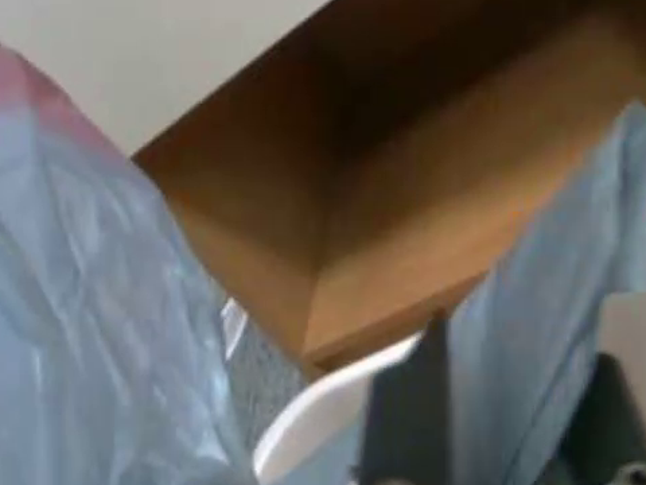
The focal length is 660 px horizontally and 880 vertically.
Guess how far the spot at (244, 235) is from the lens.
23.9 in
Is the spot at (417, 50) at less than 70 in from the camera?
Yes
Based on this photo, what's the distance between the spot at (268, 198) and the spot at (516, 132)?
9.5 in
Depth estimate for the spot at (323, 294), please.
25.8 in
What is the distance between the camera and the spot at (572, 24)?
23.9 in
nearer the camera? the spot at (516, 132) or the spot at (364, 7)
The spot at (516, 132)
How long would a straight line from the spot at (572, 24) to the spot at (244, 235) be?
13.6 in
